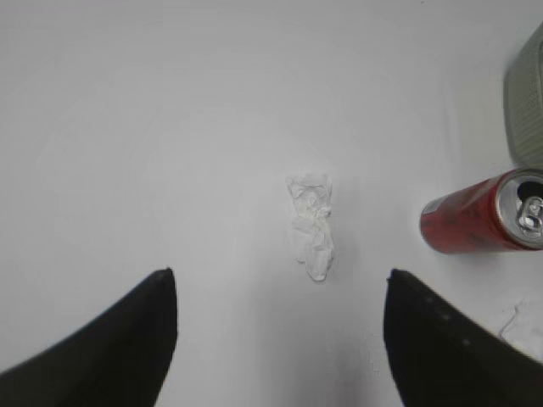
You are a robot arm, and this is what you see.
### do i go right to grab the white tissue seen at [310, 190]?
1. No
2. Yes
2

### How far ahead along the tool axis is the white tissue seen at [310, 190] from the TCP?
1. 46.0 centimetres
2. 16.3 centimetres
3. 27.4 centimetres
3

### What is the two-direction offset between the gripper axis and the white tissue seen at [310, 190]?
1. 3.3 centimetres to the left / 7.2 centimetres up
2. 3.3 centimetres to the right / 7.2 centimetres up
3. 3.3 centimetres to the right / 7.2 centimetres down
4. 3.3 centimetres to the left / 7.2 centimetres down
3

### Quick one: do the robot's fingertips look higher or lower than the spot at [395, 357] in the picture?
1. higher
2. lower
1

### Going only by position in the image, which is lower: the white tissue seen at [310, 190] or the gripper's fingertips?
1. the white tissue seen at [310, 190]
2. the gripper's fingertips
2

